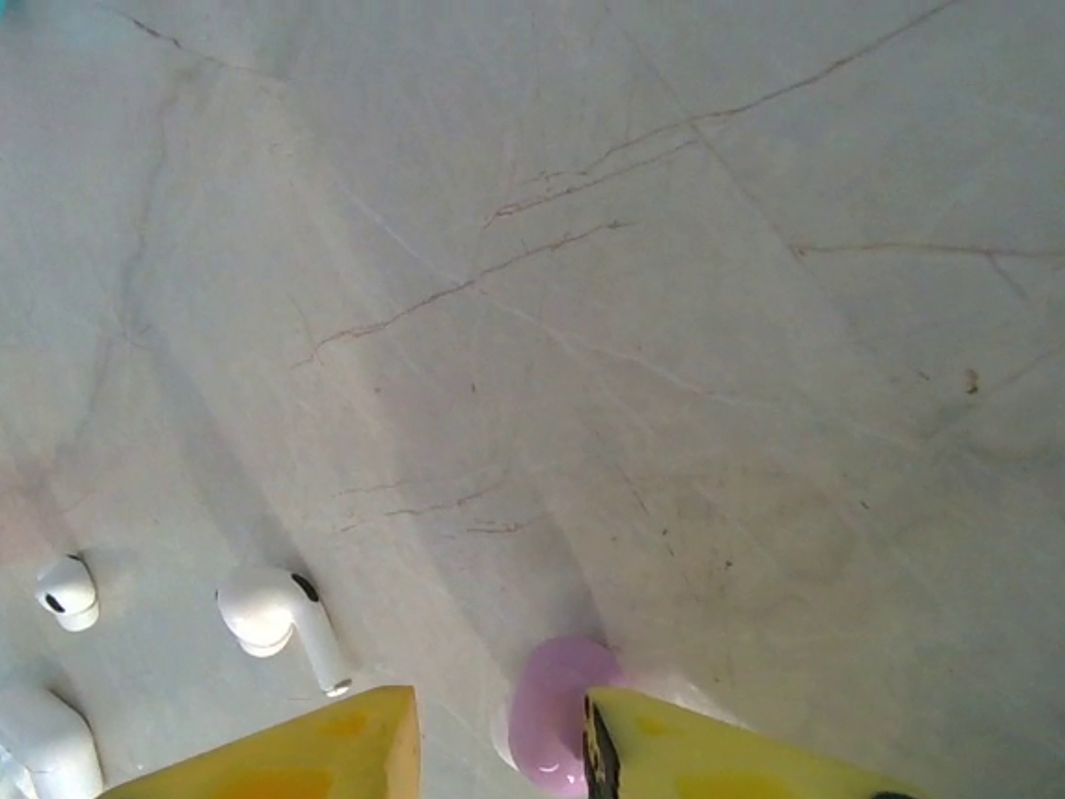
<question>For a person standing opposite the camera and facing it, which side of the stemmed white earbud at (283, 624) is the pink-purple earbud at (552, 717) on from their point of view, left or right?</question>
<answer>Left</answer>
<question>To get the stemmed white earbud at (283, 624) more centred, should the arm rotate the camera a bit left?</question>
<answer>Yes</answer>
